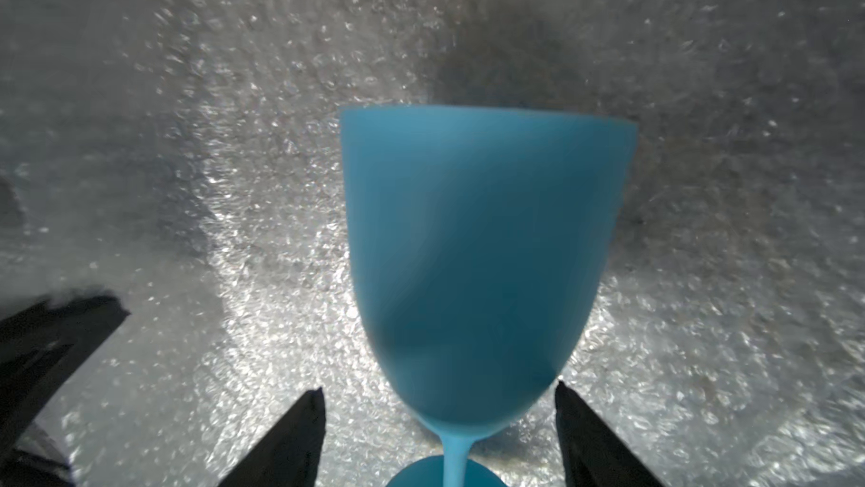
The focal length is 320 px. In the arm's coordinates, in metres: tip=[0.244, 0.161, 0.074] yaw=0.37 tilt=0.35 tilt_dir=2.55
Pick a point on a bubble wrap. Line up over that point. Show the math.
Bubble wrap: at (185, 62)
Spot straight below the gripper: (448, 412)
Error right in the image: about -0.158 m
Error up in the image: about 0.118 m
Image right, in the arm's axes = (cos(yaw), sin(yaw)) = (cos(0.37), sin(0.37)) = (0.932, 0.362)
Image up, in the arm's axes = (-sin(yaw), cos(yaw)) = (-0.362, 0.932)
Move = error right * image right + error up * image up = -0.158 * (0.932, 0.362) + 0.118 * (-0.362, 0.932) = (-0.190, 0.053) m
Goal = tip + move = (0.244, 0.161) + (-0.190, 0.053) = (0.054, 0.214) m
Distance to move = sqrt((-0.190)^2 + 0.053^2) = 0.197 m
Already lined up (within 0.02 m)? 0.197 >= 0.02, so no
